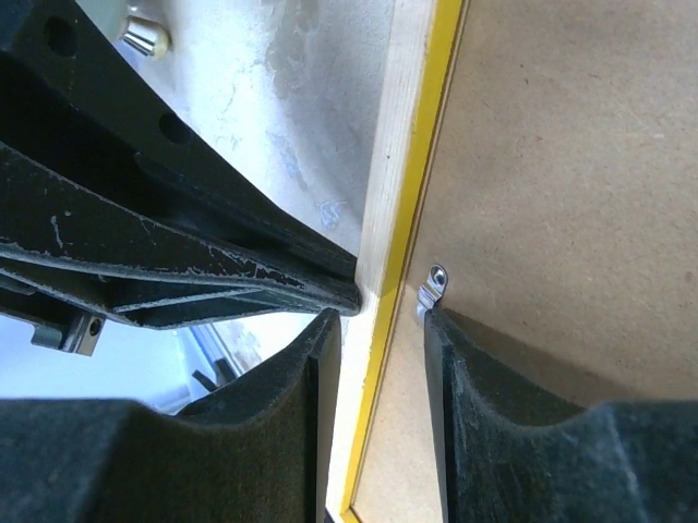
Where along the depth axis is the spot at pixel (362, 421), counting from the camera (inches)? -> 8 inches.
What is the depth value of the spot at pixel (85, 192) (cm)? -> 11 centimeters.
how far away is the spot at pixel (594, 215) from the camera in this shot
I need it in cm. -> 9 centimeters.
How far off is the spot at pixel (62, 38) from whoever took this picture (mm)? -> 108 millimeters.
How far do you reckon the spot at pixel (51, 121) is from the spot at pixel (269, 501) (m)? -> 0.10 meters.
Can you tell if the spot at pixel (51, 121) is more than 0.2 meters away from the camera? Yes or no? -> No.
